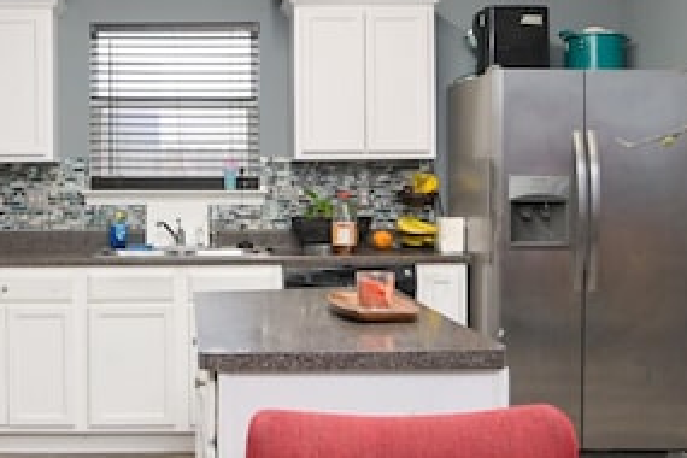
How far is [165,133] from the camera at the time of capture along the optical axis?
4871 millimetres

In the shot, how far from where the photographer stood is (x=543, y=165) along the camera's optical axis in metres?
4.34

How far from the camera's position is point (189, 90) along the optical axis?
4881mm

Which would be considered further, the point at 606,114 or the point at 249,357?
the point at 606,114

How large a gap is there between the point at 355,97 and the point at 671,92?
1.40 meters

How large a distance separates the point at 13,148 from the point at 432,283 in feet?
6.99

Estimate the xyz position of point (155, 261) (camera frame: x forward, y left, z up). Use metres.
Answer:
(4.21, 0.86, -0.15)

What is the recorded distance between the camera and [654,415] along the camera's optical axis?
14.7ft

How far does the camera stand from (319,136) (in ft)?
15.4

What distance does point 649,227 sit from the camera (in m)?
4.44

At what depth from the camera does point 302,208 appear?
194 inches

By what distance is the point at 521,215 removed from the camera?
436cm

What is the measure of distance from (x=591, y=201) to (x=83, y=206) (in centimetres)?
247

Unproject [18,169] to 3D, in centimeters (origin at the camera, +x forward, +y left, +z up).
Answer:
(466, 170, 30)

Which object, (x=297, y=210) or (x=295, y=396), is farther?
(x=297, y=210)

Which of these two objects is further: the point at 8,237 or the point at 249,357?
the point at 8,237

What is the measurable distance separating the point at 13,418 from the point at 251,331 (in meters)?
2.30

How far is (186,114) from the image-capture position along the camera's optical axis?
192 inches

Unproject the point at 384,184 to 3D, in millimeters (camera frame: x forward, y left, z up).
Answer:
(5003, -204, 239)

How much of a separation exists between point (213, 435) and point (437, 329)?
607 mm

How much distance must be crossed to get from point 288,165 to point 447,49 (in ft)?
3.43
